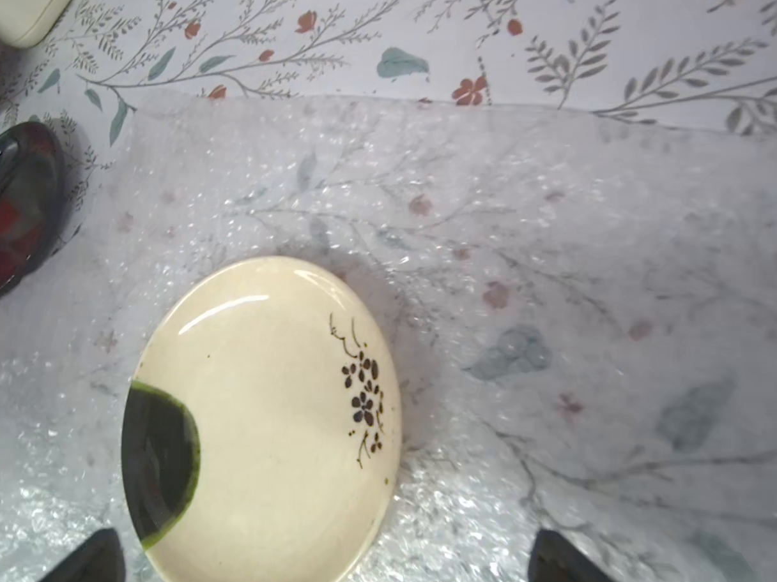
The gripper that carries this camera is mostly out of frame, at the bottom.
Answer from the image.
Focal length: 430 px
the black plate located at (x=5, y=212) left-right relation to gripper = left
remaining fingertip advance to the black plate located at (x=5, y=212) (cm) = 28.6
